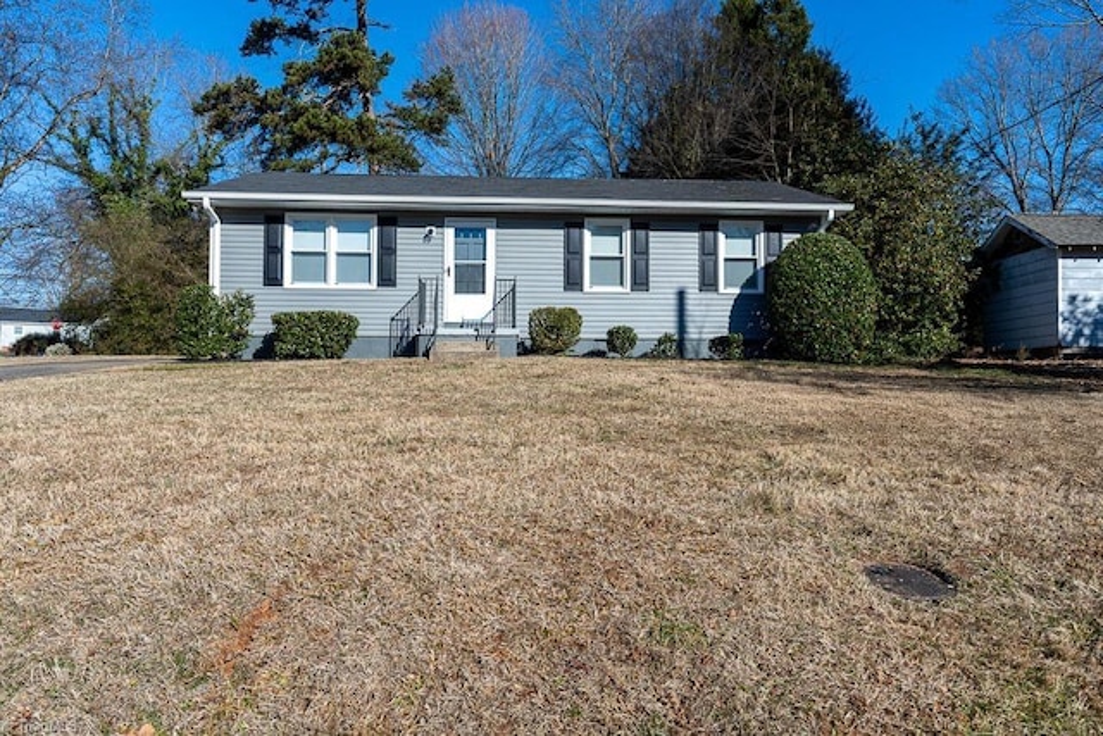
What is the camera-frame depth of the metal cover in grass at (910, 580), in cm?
257.8
